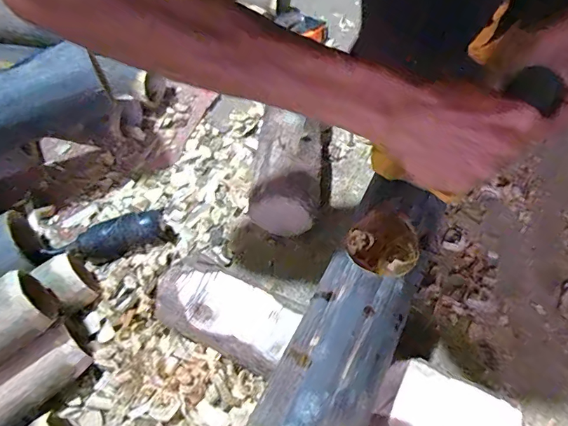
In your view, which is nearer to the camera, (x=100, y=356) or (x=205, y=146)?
(x=100, y=356)

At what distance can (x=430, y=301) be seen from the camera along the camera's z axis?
17.22 inches

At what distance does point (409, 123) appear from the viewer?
0.944 ft

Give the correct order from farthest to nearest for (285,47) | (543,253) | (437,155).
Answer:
(543,253)
(437,155)
(285,47)

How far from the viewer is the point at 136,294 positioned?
0.444 m

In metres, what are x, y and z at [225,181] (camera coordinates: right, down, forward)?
(-0.069, -0.038, 0.525)

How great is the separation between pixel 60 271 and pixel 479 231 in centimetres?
42.0

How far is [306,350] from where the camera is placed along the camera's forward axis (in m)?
0.308

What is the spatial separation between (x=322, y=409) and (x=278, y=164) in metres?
0.247

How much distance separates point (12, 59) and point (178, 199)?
0.316 m

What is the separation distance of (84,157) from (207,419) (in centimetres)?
35.4

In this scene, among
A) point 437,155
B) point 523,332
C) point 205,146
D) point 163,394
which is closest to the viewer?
point 437,155

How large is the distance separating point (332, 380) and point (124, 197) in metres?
0.340

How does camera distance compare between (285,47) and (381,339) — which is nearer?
(285,47)

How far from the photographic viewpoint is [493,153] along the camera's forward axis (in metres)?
0.295

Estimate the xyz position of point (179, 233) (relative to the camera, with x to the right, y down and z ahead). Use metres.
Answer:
(-0.116, 0.023, 0.492)

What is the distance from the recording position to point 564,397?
38.6cm

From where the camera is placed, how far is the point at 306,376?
0.295 metres

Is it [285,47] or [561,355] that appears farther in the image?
[561,355]

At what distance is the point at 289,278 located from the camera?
465 millimetres

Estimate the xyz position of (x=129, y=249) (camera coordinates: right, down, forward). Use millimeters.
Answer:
(-163, 38, 469)

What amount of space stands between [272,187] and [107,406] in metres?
0.247

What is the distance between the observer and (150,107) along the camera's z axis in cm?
57.6
